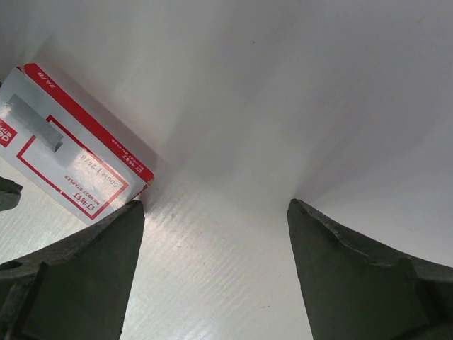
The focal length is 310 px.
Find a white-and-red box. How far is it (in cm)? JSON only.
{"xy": [35, 125], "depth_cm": 12.5}
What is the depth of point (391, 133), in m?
0.137
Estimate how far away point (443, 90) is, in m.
0.130
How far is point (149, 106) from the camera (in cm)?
13.3
